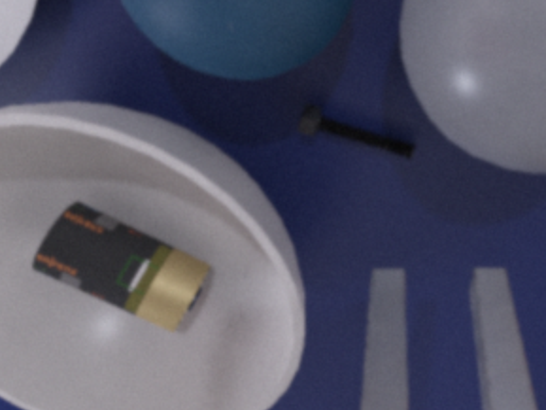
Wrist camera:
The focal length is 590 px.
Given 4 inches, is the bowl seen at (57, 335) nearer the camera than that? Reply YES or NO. NO
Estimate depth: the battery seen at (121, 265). 8 inches
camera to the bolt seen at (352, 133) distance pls 7 inches
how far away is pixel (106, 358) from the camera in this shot 10 inches
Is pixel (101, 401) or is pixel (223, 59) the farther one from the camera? Pixel (101, 401)
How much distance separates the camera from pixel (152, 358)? 10 inches
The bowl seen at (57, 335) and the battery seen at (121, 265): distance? 2 inches
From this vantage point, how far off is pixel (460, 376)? 10 inches
